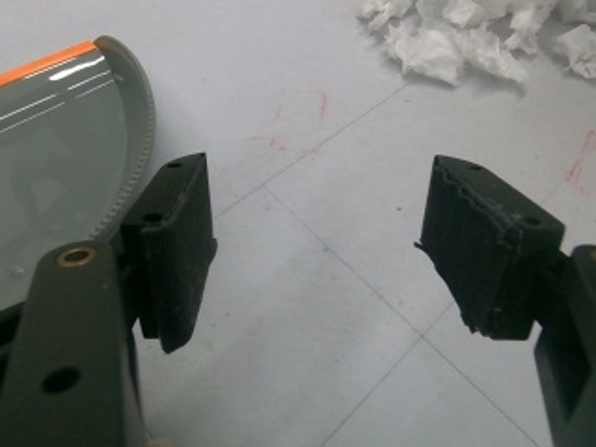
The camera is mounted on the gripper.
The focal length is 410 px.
Find the distance between pixel (x=505, y=330) and pixel (x=190, y=101). I need it in mm.

About 183 mm.

Let me check the distance from pixel (x=298, y=58) to pixel (x=121, y=92). I need it in mm.

Roughly 99 mm.

How far off is pixel (x=282, y=216) from whoever took this picture, in mm?

Approximately 178 mm.

Distance from camera to pixel (x=121, y=92) minus distance to pixel (x=308, y=282): what is it, in mm?

45 mm more distance.

